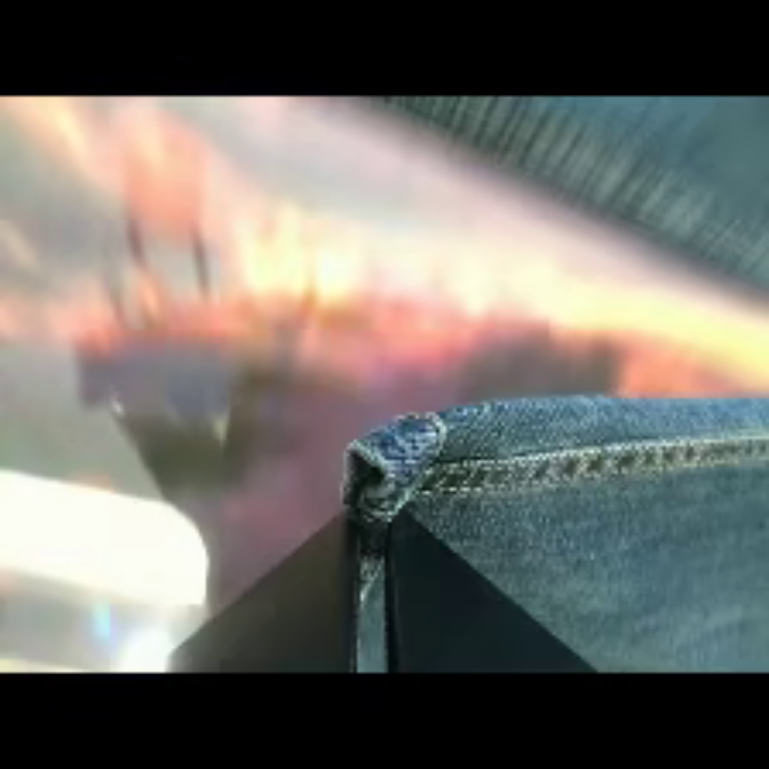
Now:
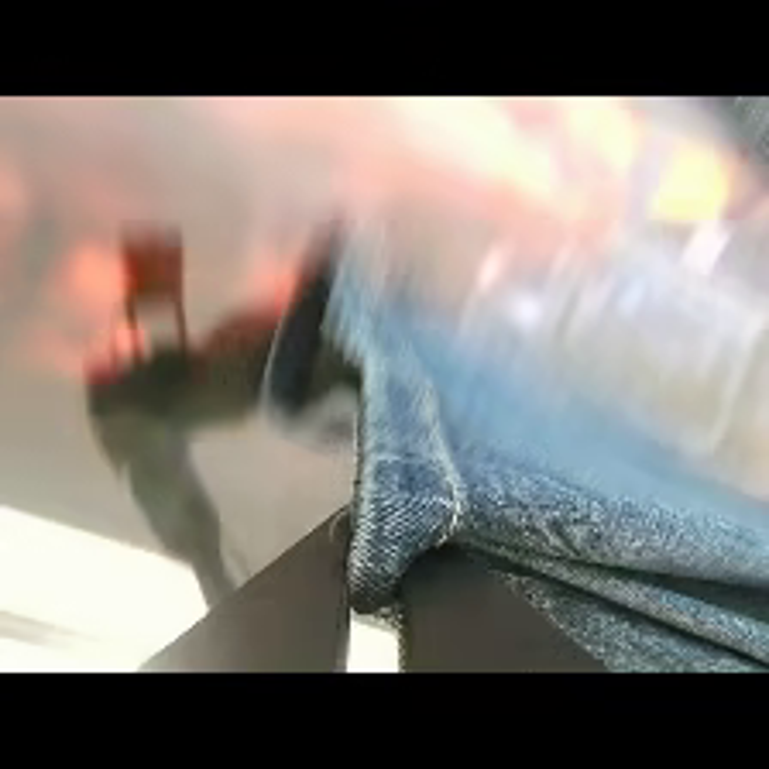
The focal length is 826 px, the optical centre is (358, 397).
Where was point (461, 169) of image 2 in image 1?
[386, 297]
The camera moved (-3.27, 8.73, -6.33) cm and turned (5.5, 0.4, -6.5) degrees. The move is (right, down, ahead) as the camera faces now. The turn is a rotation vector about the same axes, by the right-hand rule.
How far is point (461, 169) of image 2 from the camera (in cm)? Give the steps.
In image 1: (386, 297)
Lens distortion: small
Without the rotation = (386, 297) rotated by (-5.5, -0.4, 6.5) degrees = (387, 380)
Parallax in y = 380 - 169 = 211 px
Pixels from centre = 380 - 397 = -17 px
Depth = (focal length * move down - pixels from centre * move ahead) / parallax = (826 * 8.73 - (-17) * (-6.33)) / 211 = (7210.98 - 107.61) / 211 = 7103.37 / 211 = 33.7 cm
